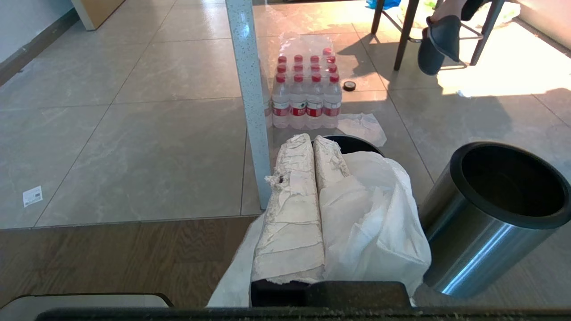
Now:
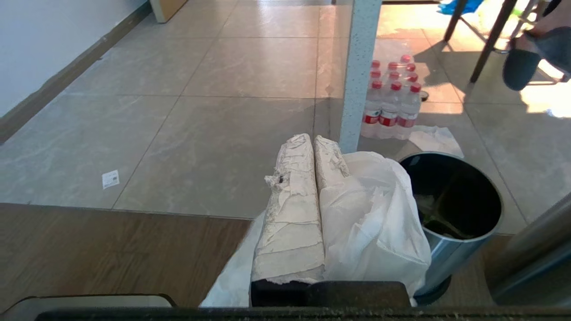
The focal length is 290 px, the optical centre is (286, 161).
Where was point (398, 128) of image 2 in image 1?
[325, 118]
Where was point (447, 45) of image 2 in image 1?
[374, 38]
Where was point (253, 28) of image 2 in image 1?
[188, 31]
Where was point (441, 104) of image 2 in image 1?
[368, 92]
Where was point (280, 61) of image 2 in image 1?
[215, 62]
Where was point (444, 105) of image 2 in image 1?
[370, 93]
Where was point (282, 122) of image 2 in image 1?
[215, 122]
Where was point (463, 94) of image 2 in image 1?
[387, 82]
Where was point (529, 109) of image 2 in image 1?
[443, 92]
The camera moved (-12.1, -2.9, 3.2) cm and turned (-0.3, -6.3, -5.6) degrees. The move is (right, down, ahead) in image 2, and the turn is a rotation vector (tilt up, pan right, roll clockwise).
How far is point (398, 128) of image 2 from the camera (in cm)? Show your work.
Same point in image 1: (325, 118)
Lens distortion: small
Corrected for the turn = (325, 118) rotated by (0.3, 6.3, 5.6) degrees = (362, 121)
Shift in x = 362 - 398 = -36 px
Pixels from centre = 362 - 286 = 76 px
Depth = (focal length × move right - pixels from centre × move ahead) / shift = (290 × (-12.1) - 76 × 3.2) / (-36) = (-3509 - 243.2) / (-36) = -3752.2 / (-36) = 104.2 cm
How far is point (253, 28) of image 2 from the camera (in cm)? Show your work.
Same point in image 1: (188, 31)
Lens distortion: small
Corrected for the turn = (188, 31) rotated by (0.3, 6.3, 5.6) degrees = (235, 26)
Shift in x = 235 - 253 = -18 px
Pixels from centre = 235 - 286 = -51 px
Depth = (focal length × move right - pixels from centre × move ahead) / shift = (290 × (-12.1) - (-51) × 3.2) / (-18) = (-3509 - (-163.2)) / (-18) = -3345.8 / (-18) = 185.9 cm
